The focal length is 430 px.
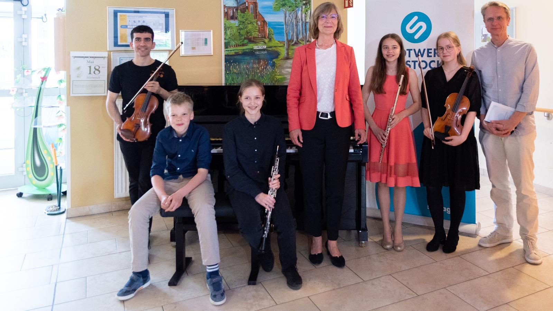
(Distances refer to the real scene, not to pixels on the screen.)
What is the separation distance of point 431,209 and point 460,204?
181 millimetres

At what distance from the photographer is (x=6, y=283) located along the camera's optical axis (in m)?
2.38

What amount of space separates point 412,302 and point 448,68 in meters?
1.47

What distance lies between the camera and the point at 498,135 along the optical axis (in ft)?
8.71

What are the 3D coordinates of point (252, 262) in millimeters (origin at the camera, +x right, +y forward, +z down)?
(-134, 2381, 597)

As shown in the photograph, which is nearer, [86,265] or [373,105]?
[86,265]

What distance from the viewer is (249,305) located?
2117 millimetres

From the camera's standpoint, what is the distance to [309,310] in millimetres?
2064

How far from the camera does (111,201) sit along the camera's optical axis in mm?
3611

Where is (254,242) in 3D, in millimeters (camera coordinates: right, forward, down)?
(-118, 2326, 474)

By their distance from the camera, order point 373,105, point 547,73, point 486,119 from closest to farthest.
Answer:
point 486,119 < point 373,105 < point 547,73

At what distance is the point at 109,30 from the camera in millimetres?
3326

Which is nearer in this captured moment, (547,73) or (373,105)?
(373,105)

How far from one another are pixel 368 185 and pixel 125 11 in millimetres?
2362

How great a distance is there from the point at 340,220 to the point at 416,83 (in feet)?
3.39

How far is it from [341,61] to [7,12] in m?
3.58

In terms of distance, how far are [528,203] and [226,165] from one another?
6.21 ft

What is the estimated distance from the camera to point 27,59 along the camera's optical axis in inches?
167

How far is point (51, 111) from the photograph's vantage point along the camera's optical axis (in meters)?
3.94

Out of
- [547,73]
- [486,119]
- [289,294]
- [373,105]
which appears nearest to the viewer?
[289,294]

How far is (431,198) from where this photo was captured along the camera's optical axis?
2.75 m

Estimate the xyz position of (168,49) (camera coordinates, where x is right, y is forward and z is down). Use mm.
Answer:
(-874, 3453, -857)

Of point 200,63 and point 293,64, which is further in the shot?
point 200,63
